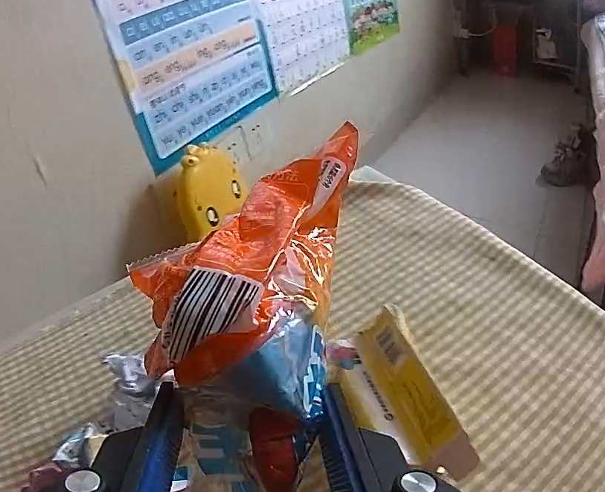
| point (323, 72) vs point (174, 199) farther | Point (323, 72). |
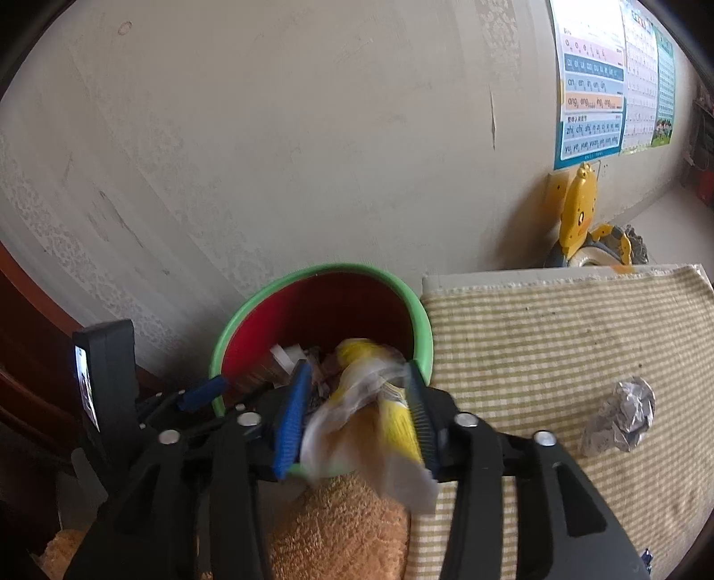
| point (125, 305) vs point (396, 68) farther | Point (125, 305). |
